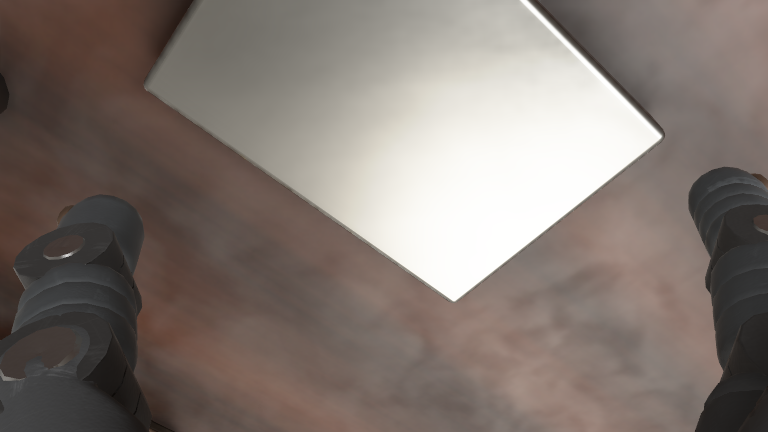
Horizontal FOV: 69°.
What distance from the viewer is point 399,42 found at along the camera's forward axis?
165 millimetres

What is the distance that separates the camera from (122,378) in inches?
3.63

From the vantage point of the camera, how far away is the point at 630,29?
17.7 cm

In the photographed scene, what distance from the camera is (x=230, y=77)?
0.17 metres

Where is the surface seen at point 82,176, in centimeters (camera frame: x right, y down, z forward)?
(-11.8, -1.6, 21.8)

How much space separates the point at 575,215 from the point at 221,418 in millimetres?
212

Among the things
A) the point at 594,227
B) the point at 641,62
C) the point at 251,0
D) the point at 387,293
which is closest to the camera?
the point at 251,0

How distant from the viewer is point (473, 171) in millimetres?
188

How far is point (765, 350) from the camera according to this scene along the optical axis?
0.08 m

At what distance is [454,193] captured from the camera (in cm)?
19.3

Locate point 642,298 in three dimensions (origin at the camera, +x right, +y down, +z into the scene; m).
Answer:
(0.111, 0.035, 0.239)

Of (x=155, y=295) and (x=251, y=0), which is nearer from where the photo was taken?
(x=251, y=0)

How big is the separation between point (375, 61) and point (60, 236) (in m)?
0.10

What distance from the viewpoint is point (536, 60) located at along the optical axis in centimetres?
16.6

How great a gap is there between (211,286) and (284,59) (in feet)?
0.39

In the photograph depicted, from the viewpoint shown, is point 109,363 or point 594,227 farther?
point 594,227

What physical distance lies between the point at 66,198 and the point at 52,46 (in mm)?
63

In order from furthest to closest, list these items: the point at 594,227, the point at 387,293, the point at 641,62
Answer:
the point at 387,293
the point at 594,227
the point at 641,62

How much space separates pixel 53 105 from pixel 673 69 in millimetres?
217

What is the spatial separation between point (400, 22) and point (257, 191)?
9.1 centimetres

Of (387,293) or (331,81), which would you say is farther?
(387,293)

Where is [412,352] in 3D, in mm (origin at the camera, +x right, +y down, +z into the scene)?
(14, 65, 264)

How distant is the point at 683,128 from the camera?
0.20 m
